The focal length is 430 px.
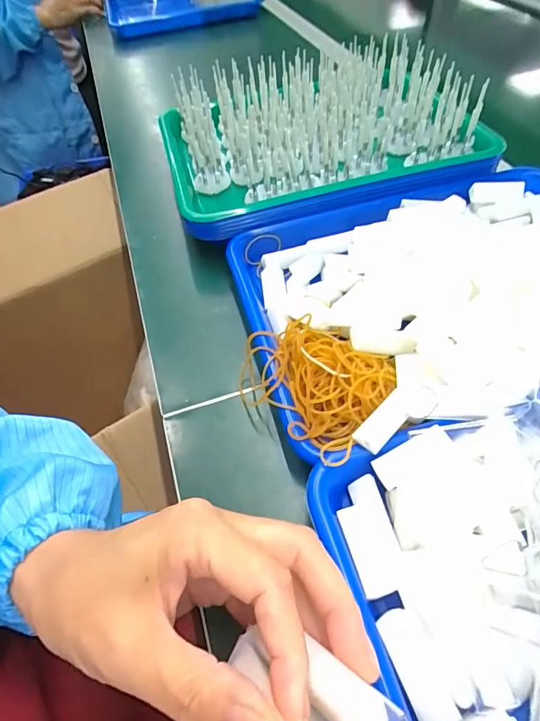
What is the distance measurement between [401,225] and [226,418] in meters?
0.236

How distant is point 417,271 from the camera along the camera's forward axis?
341mm

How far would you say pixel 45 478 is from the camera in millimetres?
217

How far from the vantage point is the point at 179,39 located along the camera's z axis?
891mm

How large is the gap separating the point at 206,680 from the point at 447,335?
0.248 metres

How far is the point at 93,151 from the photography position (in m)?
1.220

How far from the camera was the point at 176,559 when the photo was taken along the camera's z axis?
0.549ft

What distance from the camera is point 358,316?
0.317 m

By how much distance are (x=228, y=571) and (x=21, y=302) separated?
87.7 cm

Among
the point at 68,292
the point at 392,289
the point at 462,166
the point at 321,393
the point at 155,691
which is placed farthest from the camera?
the point at 68,292

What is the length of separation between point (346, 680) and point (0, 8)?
1.250 m

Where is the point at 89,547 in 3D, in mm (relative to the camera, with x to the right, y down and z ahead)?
(-77, 80, 182)

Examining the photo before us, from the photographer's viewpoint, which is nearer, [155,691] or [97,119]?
[155,691]

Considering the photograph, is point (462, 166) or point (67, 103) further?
point (67, 103)

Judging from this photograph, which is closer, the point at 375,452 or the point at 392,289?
the point at 375,452

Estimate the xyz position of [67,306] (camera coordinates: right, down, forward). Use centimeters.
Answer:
(-41.8, -11.0, 87.3)

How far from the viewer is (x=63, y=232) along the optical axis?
0.770m

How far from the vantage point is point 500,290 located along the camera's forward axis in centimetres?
31.8

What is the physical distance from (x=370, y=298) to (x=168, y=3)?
106.9 cm

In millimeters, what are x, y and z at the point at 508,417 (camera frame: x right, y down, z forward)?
(139, 33, 252)

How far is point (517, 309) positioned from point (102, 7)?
3.610ft

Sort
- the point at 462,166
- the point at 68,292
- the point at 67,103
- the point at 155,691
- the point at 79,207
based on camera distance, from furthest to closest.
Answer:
1. the point at 67,103
2. the point at 68,292
3. the point at 79,207
4. the point at 462,166
5. the point at 155,691

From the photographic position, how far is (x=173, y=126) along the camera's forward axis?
1.725 feet
